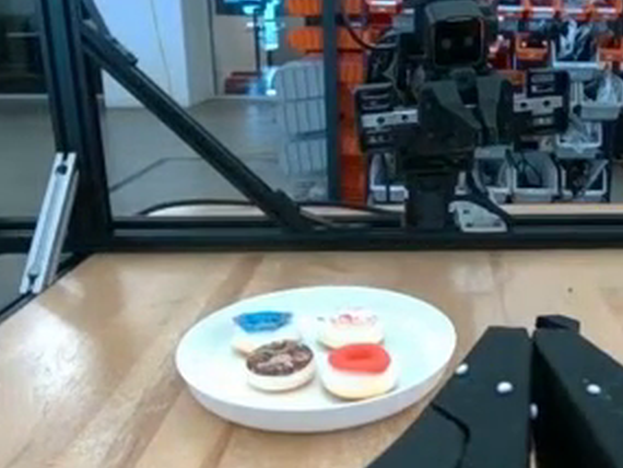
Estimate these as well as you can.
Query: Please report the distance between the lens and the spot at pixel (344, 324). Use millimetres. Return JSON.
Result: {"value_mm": 555}
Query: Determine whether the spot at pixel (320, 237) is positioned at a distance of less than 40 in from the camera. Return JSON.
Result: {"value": true}
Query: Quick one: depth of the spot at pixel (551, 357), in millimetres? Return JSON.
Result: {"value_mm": 86}
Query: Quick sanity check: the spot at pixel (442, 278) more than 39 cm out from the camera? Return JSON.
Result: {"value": true}
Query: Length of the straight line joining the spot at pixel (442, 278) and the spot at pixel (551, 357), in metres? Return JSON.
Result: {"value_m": 0.606}
